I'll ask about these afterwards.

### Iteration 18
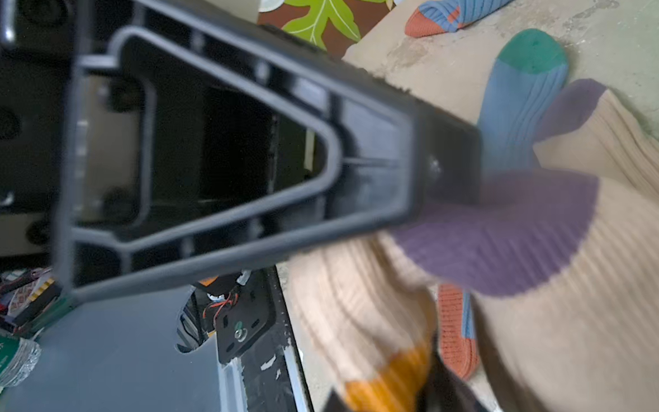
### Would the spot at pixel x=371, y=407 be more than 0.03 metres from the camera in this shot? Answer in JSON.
{"estimate": true}

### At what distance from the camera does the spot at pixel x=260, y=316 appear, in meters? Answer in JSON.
{"estimate_m": 0.430}


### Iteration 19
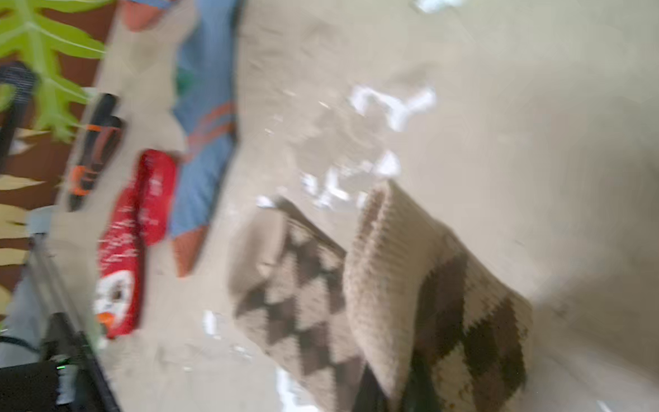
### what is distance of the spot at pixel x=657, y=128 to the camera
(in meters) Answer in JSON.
{"estimate_m": 0.124}

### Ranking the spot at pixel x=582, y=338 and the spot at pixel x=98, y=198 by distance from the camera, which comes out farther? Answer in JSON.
{"estimate": "spot at pixel x=98, y=198"}

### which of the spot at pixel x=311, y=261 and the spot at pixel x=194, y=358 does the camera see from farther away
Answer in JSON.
{"estimate": "spot at pixel x=194, y=358"}

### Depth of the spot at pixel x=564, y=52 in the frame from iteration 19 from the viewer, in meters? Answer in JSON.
{"estimate_m": 0.150}


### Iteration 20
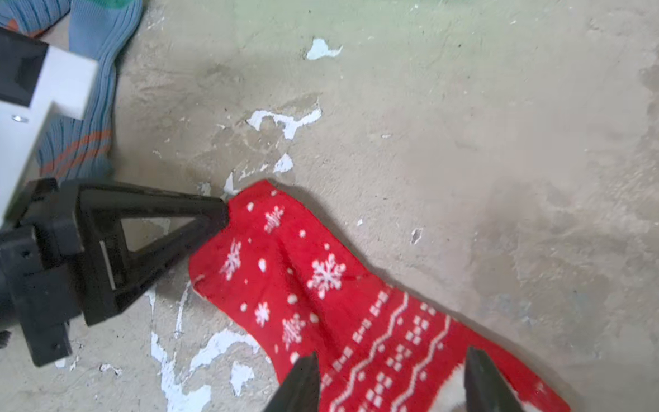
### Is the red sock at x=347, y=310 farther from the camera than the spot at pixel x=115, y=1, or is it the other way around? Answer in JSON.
{"estimate": "spot at pixel x=115, y=1"}

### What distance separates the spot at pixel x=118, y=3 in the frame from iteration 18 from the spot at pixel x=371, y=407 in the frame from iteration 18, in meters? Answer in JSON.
{"estimate_m": 0.097}

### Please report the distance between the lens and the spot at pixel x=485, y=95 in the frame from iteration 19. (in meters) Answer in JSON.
{"estimate_m": 0.175}


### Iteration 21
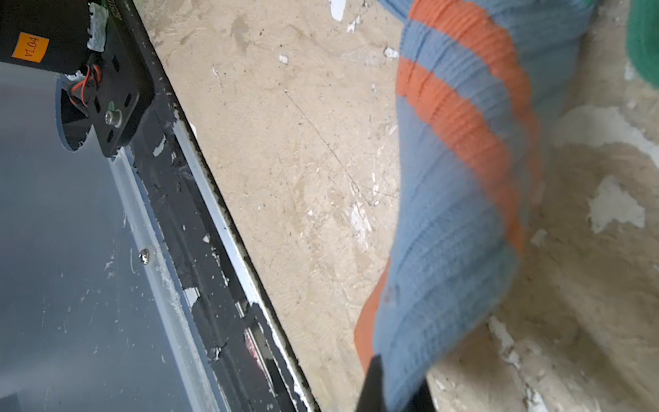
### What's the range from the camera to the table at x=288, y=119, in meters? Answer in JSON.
{"estimate_m": 0.197}


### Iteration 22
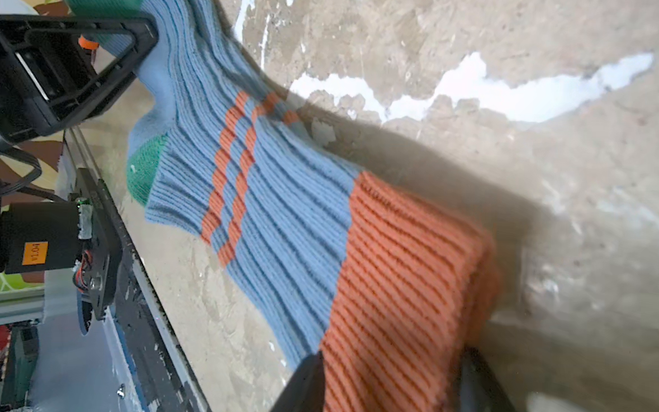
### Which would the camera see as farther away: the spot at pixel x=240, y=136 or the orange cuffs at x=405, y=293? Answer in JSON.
{"estimate": "spot at pixel x=240, y=136"}

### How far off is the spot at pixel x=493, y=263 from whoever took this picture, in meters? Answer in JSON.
{"estimate_m": 0.087}


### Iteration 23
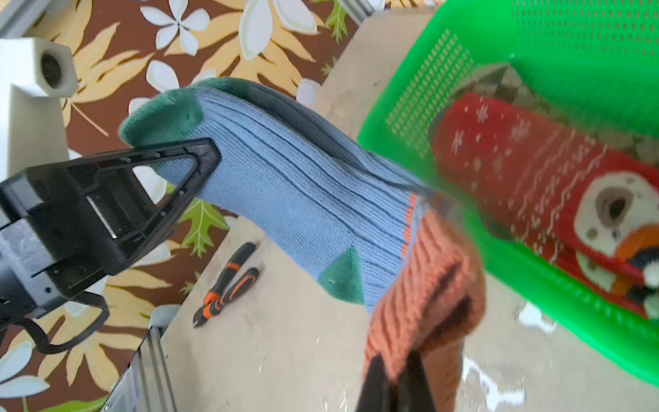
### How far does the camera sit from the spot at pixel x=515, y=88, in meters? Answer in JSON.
{"estimate_m": 0.375}

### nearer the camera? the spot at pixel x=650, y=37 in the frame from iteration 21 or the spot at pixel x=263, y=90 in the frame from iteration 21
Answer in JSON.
{"estimate": "spot at pixel x=650, y=37 in the frame from iteration 21"}

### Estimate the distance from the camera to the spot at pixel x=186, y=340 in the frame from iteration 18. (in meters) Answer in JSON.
{"estimate_m": 0.499}

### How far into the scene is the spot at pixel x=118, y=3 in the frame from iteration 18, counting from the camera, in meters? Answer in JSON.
{"estimate_m": 0.089}

